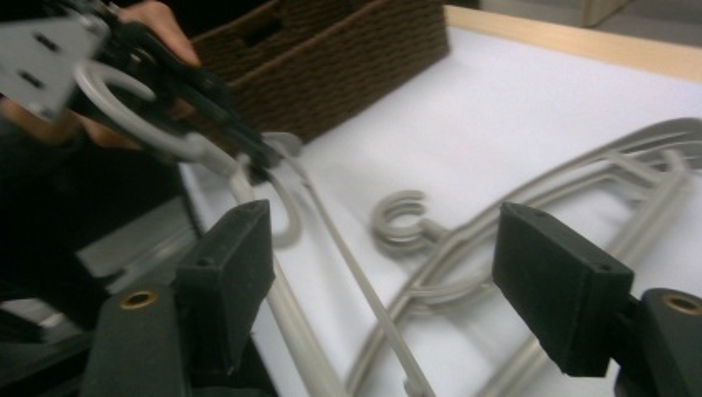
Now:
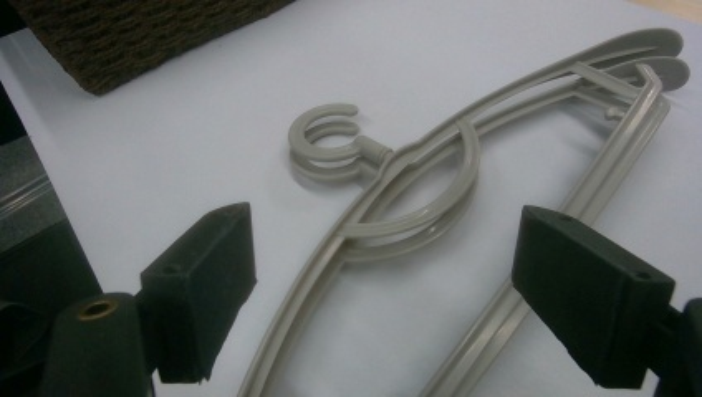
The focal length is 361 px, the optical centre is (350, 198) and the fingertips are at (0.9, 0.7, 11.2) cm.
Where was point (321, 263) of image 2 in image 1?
[392, 315]
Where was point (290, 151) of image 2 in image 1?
[372, 228]
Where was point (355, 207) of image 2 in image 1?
[418, 273]
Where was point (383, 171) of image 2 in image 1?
[439, 245]
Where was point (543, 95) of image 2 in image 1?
[580, 177]
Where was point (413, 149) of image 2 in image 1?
[464, 228]
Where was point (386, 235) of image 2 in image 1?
[442, 295]
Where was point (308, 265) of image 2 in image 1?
[383, 316]
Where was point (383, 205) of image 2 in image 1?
[440, 272]
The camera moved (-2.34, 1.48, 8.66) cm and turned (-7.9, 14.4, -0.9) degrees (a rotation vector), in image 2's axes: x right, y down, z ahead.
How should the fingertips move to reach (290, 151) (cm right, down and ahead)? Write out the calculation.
Same point in image 1: (372, 228)
Lens distortion: small
With the camera's turn undone = (372, 228) rotated by (7.9, -14.4, 0.9) degrees = (280, 178)
Parallax in y = 178 - 151 = 27 px
Pixels from centre = 178 - 198 = -20 px
Depth = (focal length * move down - pixels from centre * move ahead) / parallax = (361 * 1.48 - (-20) * 8.66) / 27 = (534.28 - (-173.2)) / 27 = 707.48 / 27 = 26.2 cm
Right of the camera = (x - centre x) * depth / focal length = (290 - 350) * 26.2 / 361 = -4.4 cm
Down from the camera = (y - centre y) * depth / focal length = (151 - 198) * 26.2 / 361 = -3.4 cm
From the fingertips = (right, down, depth) - fingertips = (-4.4, -3.4, 26.2) - (0.9, 0.7, 11.2) = (-5.3, -4.1, 15.0) cm
Is that point where the fingertips would close? no
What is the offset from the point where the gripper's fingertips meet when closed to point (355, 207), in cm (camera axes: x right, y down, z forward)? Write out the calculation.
Same point in image 1: (418, 273)
Lens distortion: small
With the camera's turn undone = (418, 273) rotated by (7.9, -14.4, 0.9) degrees = (325, 222)
Parallax in x = 325 - 355 = -30 px
Pixels from centre = 325 - 350 = -25 px
Depth = (focal length * move right - pixels from centre * move ahead) / parallax = (361 * (-2.34) - (-25) * 8.66) / (-30) = (-844.74 - (-216.5)) / (-30) = -628.24 / (-30) = 20.9 cm
Right of the camera = (x - centre x) * depth / focal length = (355 - 350) * 20.9 / 361 = 0.3 cm
Down from the camera = (y - centre y) * depth / focal length = (207 - 198) * 20.9 / 361 = 0.5 cm
From the fingertips = (right, down, depth) - fingertips = (0.3, 0.5, 20.9) - (0.9, 0.7, 11.2) = (-0.6, -0.2, 9.7) cm
Is that point where the fingertips would close? no
